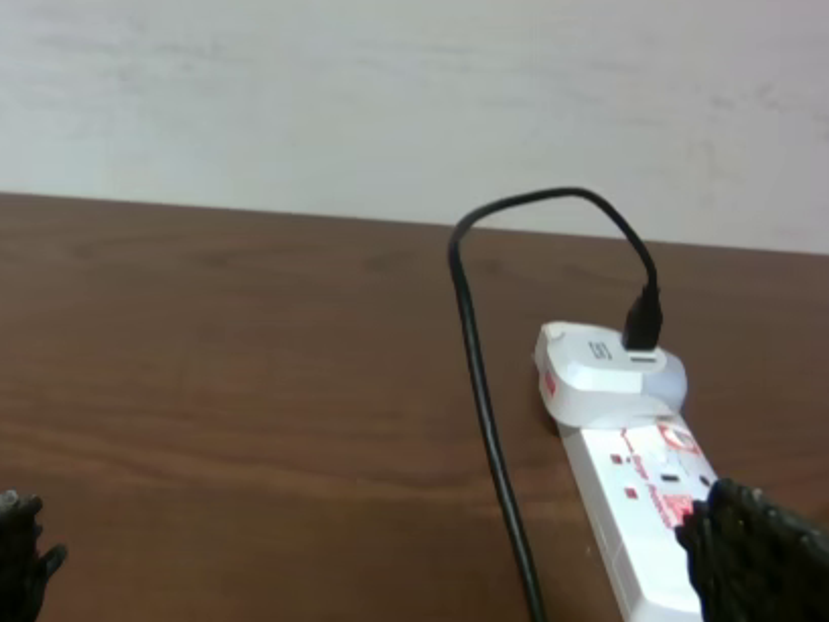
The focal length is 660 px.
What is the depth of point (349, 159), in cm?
58.1
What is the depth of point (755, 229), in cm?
58.6
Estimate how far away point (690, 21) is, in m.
0.506
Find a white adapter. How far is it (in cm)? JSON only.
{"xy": [611, 387], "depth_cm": 32.9}
